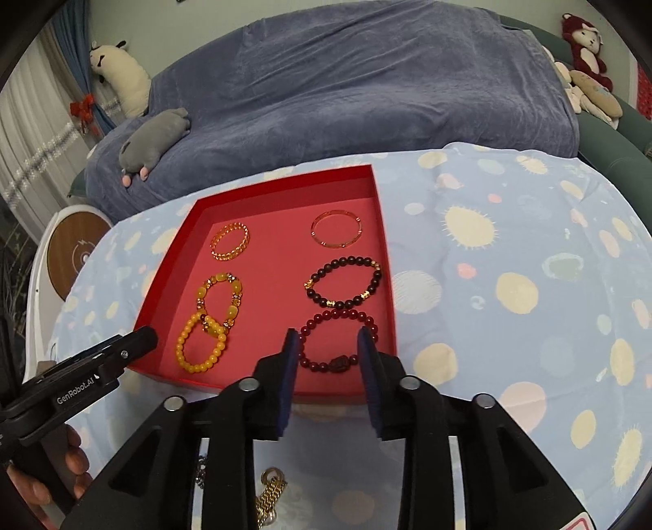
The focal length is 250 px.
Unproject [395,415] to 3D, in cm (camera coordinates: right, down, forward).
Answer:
(2.1, 4.3, 6.7)

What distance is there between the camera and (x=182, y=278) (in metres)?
0.275

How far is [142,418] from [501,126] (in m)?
1.095

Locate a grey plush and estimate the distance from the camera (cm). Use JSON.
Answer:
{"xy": [155, 143], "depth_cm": 82.8}

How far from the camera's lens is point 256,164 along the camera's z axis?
2.531ft

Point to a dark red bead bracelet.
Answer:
(338, 316)

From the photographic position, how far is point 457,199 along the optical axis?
0.269m

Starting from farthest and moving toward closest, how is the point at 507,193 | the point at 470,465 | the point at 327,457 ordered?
1. the point at 507,193
2. the point at 327,457
3. the point at 470,465

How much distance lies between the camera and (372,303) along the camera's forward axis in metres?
0.213

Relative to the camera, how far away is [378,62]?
0.763 metres

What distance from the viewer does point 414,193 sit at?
0.294 m

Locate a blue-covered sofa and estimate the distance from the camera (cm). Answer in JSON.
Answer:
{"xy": [366, 89], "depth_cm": 76.8}

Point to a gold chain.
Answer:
(269, 493)

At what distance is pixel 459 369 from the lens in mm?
162

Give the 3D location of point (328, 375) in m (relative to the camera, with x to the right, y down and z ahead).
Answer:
(0.001, 0.077, 0.183)

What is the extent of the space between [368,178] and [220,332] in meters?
0.231

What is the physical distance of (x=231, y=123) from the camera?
35.44 inches

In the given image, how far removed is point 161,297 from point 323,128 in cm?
68.7

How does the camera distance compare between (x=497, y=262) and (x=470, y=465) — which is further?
(x=497, y=262)

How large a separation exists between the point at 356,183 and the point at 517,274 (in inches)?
8.12

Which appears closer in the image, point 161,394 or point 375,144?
point 161,394
